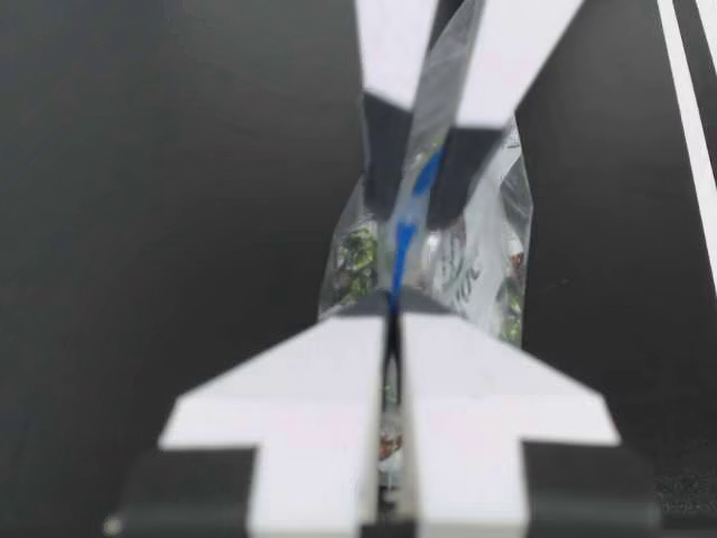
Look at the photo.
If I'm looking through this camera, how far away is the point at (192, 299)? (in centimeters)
30.6 cm
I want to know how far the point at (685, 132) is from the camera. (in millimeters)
393 mm
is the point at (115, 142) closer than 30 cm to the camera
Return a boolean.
false
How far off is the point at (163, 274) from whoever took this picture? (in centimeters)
31.4 cm
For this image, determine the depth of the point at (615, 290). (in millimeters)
320 mm
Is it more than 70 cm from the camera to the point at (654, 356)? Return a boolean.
false
